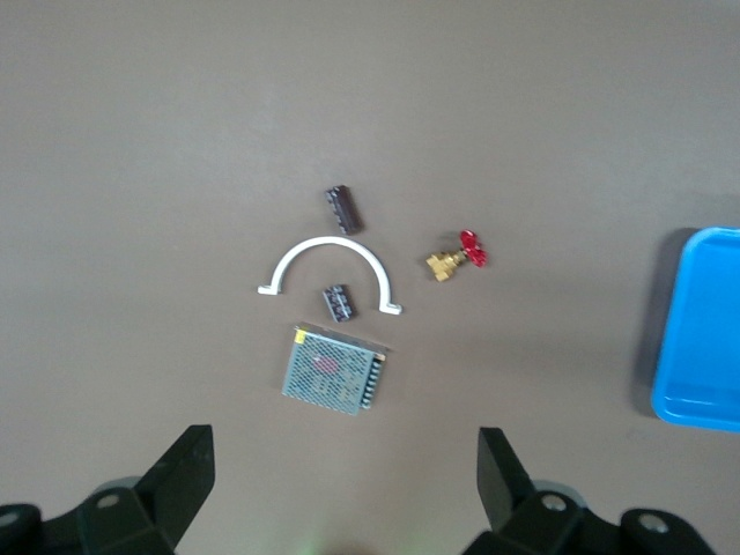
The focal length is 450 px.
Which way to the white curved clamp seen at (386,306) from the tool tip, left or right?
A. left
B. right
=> B
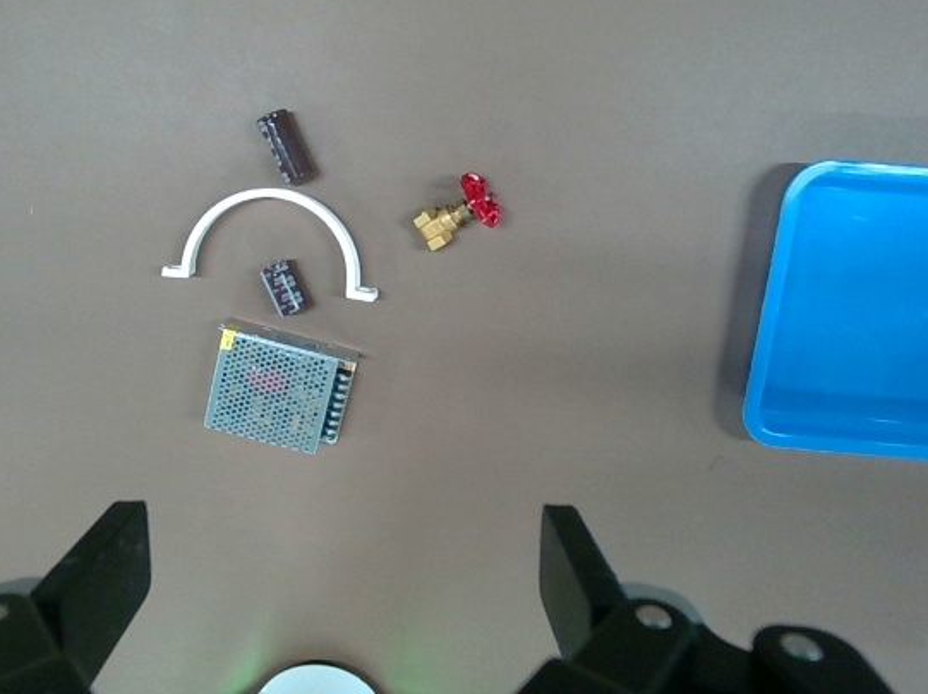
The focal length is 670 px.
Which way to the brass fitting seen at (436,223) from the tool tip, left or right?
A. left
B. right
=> B
